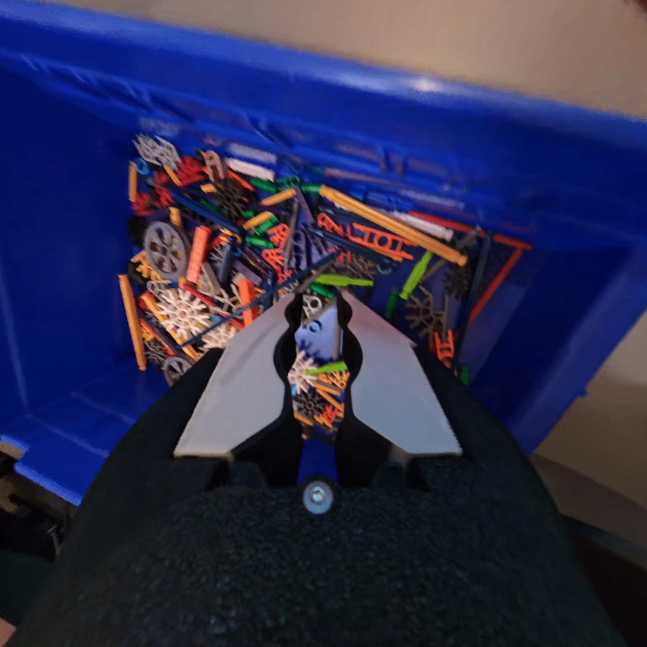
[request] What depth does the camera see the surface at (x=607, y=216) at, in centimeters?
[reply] ~8.2 cm
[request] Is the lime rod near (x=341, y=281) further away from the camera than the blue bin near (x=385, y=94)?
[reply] Yes
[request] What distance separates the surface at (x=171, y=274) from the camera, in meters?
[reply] ~0.189 m
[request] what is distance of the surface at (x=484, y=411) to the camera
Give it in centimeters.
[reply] ~7.2 cm
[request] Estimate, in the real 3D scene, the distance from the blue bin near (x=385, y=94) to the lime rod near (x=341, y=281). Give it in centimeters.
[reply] ~11.0 cm
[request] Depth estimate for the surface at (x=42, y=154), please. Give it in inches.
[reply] ~5.7 in
